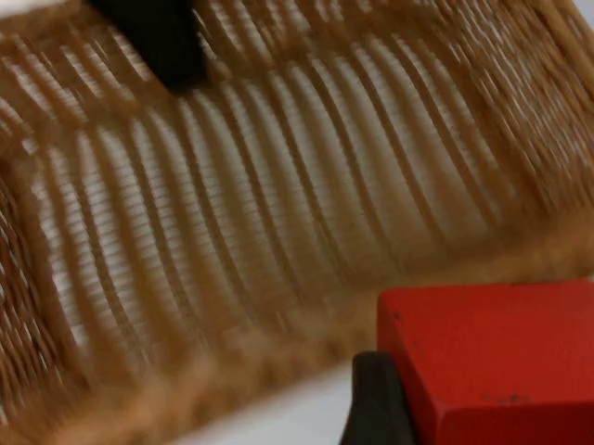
the red block at pixel column 492, row 362 depth (from camera) (m): 0.089
more distant: the spot at column 490, row 348 or the spot at column 146, row 82: spot at column 146, row 82
viewer distance to the spot at column 465, row 348 (m): 0.094
shallower of the spot at column 469, row 303 and the spot at column 376, row 409: spot at column 376, row 409
straight-line distance the spot at column 146, row 82 to the spot at column 376, row 409 (m): 0.256
